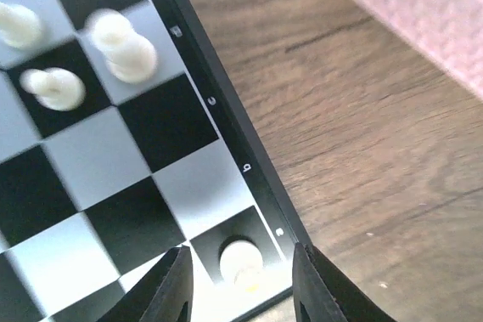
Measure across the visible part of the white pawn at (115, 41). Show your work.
Actual size ~ 3.4 cm
Opposite edges: (90, 16), (150, 76)
Apparent size = sqrt((150 - 90)**2 + (76 - 16)**2) = 85 px
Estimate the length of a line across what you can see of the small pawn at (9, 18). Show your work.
Actual size ~ 1.4 cm
Opposite edges: (0, 37), (16, 5)
Apparent size = sqrt((16 - 0)**2 + (37 - 5)**2) = 36 px
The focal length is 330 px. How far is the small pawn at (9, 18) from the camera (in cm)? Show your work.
Distance = focal length * actual size / apparent size = 330 * 1.4 / 36 = 12.8 cm
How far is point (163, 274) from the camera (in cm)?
7.4
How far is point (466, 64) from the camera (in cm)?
15.8
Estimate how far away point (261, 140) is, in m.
0.160
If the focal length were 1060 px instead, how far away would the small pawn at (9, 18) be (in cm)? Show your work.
Distance = focal length * actual size / apparent size = 1060 * 1.4 / 36 = 41.2 cm
